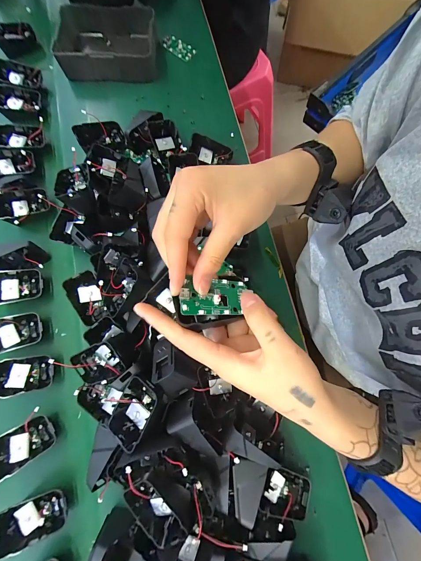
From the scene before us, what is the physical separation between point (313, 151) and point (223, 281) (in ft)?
0.541

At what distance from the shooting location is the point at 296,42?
3.558 ft

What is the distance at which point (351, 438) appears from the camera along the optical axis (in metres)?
0.201

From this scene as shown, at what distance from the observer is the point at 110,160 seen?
0.408 meters

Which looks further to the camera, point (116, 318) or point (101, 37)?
point (101, 37)

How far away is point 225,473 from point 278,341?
0.203 m

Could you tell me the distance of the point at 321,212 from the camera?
0.259 metres

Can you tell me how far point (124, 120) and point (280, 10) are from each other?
5.046ft

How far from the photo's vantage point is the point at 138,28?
48.1cm

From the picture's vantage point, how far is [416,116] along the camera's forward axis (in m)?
0.203

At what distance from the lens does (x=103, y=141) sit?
0.429 meters

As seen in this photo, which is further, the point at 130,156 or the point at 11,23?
the point at 11,23

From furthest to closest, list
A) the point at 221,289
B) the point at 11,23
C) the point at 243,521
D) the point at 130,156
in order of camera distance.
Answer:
the point at 11,23, the point at 130,156, the point at 243,521, the point at 221,289

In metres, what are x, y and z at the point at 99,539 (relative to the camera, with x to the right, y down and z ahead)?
(-0.111, 0.261, 0.275)

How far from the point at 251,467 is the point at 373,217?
0.938 feet

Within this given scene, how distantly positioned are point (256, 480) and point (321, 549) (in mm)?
131

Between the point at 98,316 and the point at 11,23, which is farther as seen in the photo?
the point at 11,23

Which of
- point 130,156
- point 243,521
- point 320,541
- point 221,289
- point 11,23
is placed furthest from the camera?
point 11,23

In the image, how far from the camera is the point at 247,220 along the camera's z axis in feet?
0.659

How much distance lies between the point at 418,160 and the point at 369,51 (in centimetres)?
76.9

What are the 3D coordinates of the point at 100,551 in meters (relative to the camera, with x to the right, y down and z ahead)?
(-0.106, 0.263, 0.265)

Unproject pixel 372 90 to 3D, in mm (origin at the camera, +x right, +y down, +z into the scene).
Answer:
(164, -191, 249)

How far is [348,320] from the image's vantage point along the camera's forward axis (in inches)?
12.77
